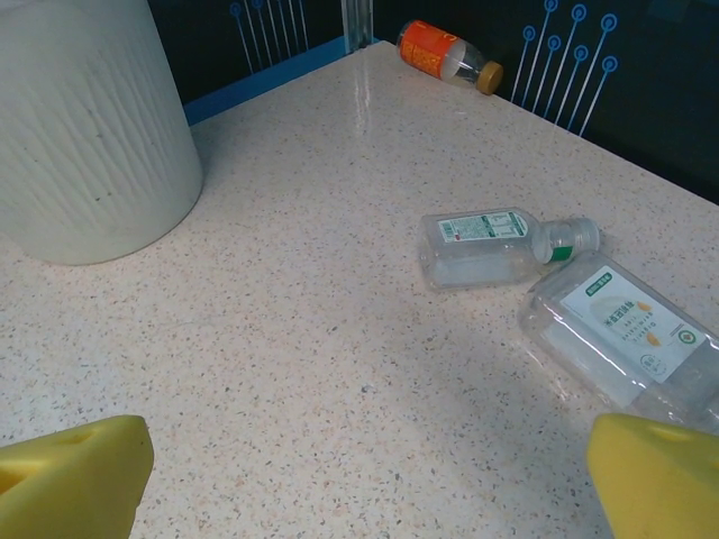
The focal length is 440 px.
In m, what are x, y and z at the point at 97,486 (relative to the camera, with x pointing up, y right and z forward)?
(-0.037, -0.046, 0.077)

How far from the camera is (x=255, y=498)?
314mm

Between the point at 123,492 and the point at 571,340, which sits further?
the point at 571,340

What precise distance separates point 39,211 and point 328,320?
27.8 cm

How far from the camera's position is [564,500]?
0.997 ft

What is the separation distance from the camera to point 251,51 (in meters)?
0.680

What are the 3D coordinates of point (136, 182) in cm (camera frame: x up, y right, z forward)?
(8.8, -21.5, 41.9)

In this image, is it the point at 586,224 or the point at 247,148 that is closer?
the point at 586,224

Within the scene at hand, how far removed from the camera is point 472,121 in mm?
582

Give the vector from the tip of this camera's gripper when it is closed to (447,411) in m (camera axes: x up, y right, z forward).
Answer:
(-0.074, 0.067, 0.254)

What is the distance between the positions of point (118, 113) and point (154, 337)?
198 mm

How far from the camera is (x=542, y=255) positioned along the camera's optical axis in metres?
0.394

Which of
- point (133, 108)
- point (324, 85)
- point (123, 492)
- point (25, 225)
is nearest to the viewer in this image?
point (123, 492)

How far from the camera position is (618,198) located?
0.481 meters

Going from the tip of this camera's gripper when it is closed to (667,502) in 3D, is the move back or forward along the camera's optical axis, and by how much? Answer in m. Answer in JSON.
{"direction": "back", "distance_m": 0.022}

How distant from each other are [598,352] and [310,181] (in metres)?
0.353

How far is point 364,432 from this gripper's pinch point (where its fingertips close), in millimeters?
262

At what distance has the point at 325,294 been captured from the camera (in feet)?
1.384

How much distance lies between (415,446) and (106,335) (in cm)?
29.6

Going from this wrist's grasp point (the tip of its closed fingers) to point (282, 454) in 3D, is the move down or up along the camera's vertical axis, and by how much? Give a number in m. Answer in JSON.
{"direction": "down", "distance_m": 0.102}

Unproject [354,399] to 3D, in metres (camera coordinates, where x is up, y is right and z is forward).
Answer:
(-0.101, -0.005, 0.356)

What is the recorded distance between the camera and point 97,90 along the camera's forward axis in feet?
1.142

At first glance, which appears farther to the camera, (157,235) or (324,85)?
(324,85)

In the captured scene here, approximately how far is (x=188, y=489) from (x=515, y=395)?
0.852ft

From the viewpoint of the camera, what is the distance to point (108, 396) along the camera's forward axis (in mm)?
367

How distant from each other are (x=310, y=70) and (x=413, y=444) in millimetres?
600

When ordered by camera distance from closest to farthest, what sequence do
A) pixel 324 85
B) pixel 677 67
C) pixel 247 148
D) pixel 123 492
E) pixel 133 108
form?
pixel 123 492 → pixel 133 108 → pixel 677 67 → pixel 247 148 → pixel 324 85
